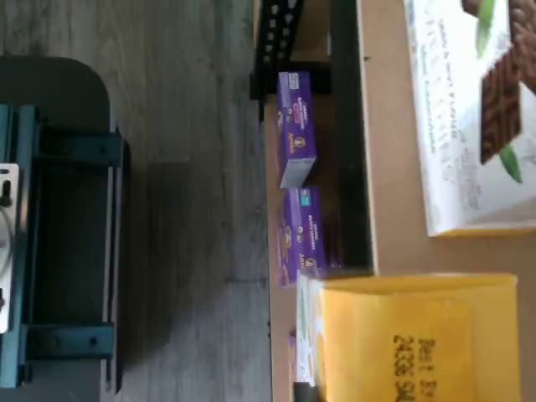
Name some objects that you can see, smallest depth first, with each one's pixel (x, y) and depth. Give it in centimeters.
- white chocolate box: [472, 64]; 21.8 cm
- teal metal frame: [28, 143]; 60.0 cm
- purple box: [301, 243]; 73.6 cm
- purple box: [296, 147]; 76.7 cm
- black metal shelf frame: [279, 20]; 78.8 cm

